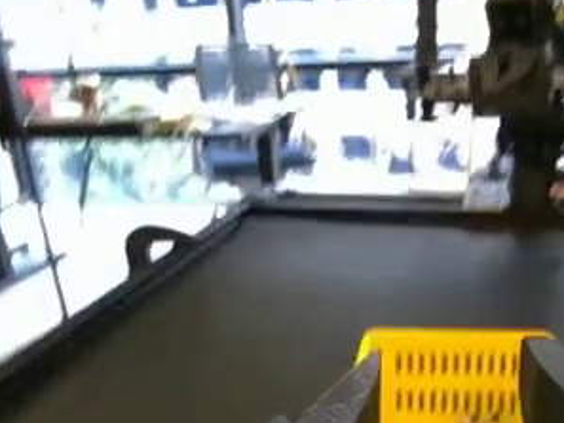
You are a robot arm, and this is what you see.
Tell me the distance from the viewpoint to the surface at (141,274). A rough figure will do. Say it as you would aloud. Sixty-two centimetres
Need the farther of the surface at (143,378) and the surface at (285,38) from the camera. The surface at (285,38)
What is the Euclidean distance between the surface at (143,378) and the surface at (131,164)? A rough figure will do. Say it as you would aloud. Three hundred eighteen centimetres
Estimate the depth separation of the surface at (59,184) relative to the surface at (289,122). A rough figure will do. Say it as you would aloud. One hundred thirty-three centimetres
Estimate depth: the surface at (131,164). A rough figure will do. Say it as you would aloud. Three hundred fifty-four centimetres
